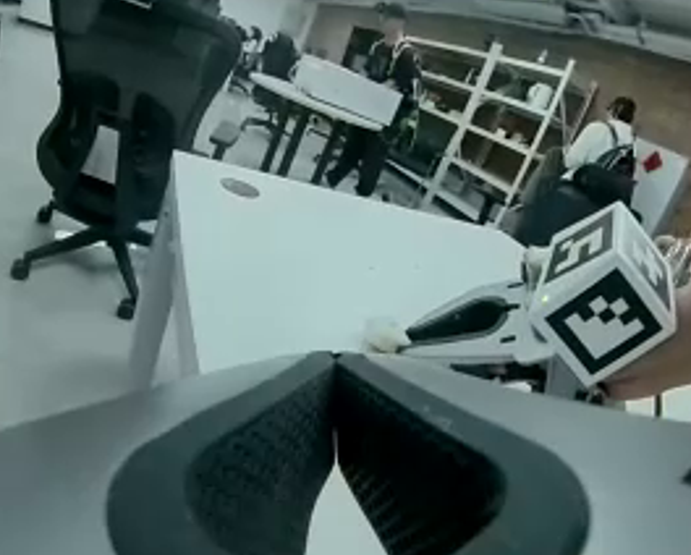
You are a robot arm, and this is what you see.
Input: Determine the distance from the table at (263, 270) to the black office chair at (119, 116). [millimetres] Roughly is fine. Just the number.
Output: 811
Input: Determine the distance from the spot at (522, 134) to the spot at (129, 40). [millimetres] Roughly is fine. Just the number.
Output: 3994
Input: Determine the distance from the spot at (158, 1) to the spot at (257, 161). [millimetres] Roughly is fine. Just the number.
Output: 2570
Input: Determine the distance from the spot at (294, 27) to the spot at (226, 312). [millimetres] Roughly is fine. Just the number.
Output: 5622
